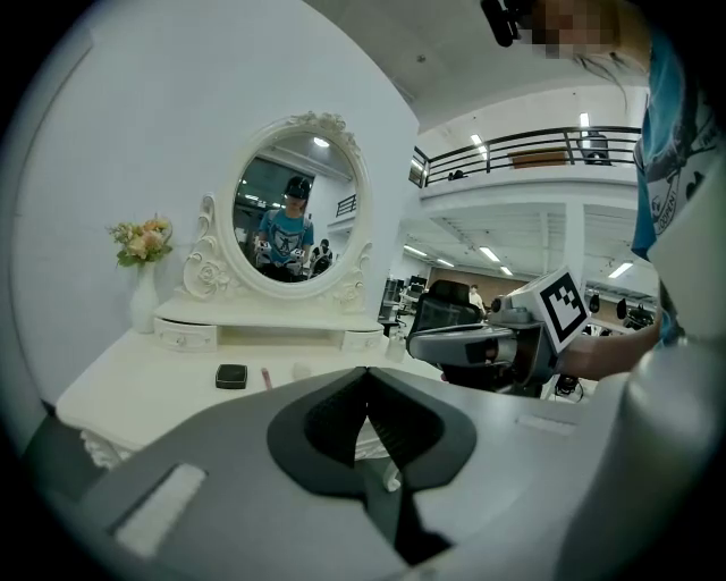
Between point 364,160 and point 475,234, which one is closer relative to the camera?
point 364,160

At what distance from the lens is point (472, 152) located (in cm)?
225.7

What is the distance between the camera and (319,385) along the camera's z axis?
8.2cm

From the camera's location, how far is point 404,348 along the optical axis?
580 mm

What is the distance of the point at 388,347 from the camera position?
606mm

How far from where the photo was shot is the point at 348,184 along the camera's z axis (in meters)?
0.638

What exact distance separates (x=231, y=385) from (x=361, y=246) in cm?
60.8

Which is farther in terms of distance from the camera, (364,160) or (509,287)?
(509,287)

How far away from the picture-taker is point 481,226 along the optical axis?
9.941 feet

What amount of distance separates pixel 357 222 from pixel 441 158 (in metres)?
3.395

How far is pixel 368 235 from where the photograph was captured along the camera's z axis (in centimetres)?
68.5

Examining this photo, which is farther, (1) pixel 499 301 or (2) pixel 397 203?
(2) pixel 397 203

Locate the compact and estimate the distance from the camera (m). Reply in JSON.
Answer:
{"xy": [233, 375], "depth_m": 0.288}

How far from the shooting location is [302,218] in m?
0.580

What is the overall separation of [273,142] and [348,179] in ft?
1.038

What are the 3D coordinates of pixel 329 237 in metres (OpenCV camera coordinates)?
(-0.139, -0.195, 0.649)

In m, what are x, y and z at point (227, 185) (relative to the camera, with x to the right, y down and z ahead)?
(-0.413, -0.306, 0.386)

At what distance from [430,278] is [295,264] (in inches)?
200.22
